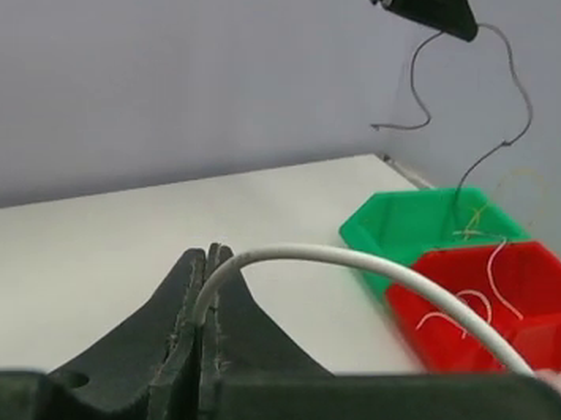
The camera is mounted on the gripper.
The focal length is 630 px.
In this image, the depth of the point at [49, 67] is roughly 73.5 cm.
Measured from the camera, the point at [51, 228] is 74.3 cm away.
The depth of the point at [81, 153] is 81.5 cm.
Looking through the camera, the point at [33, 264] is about 67.9 cm away.
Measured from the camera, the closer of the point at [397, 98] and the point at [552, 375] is the point at [552, 375].
